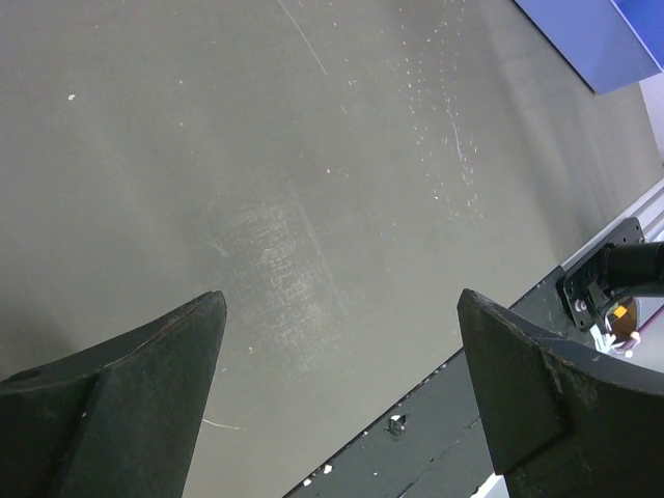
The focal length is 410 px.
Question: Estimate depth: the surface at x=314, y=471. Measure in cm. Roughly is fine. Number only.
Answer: 29

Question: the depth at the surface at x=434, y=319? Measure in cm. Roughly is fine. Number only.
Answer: 35

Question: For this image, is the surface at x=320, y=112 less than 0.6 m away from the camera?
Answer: yes

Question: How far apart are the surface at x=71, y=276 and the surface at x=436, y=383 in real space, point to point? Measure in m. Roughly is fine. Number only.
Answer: 0.28

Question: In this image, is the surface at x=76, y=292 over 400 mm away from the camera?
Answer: no

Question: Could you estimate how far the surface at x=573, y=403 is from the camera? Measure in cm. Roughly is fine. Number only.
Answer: 7

